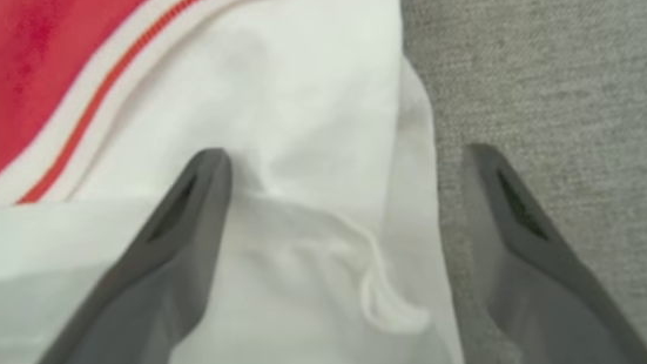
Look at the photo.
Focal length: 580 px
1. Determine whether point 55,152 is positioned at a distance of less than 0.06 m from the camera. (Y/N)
N
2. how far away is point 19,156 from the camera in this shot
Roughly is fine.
0.12 m
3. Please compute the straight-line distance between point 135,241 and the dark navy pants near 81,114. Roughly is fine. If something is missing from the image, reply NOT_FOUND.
NOT_FOUND
